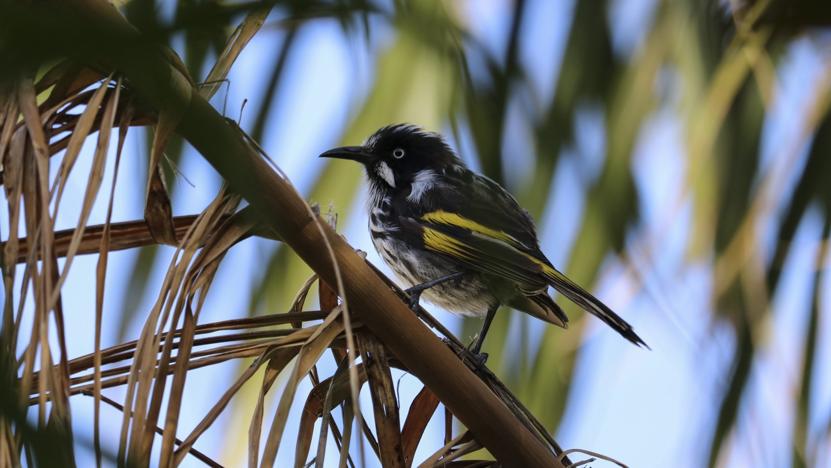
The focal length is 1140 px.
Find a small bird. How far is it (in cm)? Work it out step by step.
Location: (459, 234)
Opposite edges: (345, 146), (646, 346)
Apparent size = √((646 − 345)² + (346 − 146)²) = 361 px
True size ≈ 16.2 cm
Distance from the camera = focal length × true size ÷ apparent size = 1140 × 16.2 ÷ 361 = 51.2 cm
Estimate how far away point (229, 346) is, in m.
0.325
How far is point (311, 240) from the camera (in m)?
0.310
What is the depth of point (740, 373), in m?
0.284
